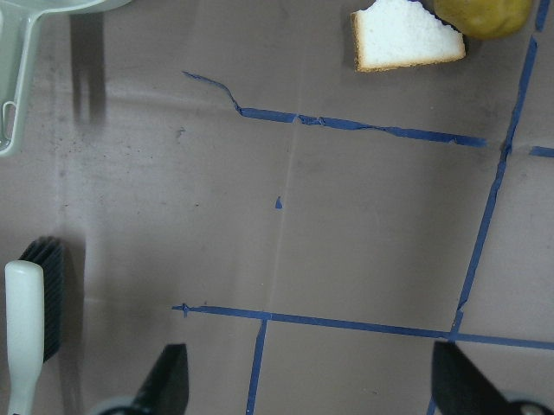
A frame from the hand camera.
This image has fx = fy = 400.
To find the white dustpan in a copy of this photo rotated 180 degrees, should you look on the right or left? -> right
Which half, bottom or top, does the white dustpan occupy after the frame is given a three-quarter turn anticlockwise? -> top
